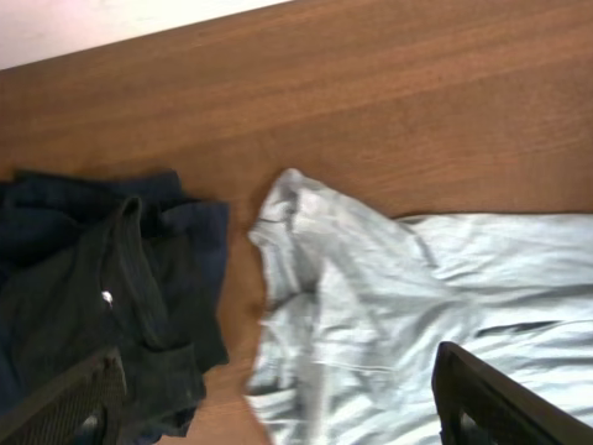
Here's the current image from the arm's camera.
Measure how far the navy garment at pixel (21,220) is from the gripper's fingertips. Give it in mm. Reply in plain English.
The gap between the jaw tips and the navy garment at pixel (21,220) is about 394mm.
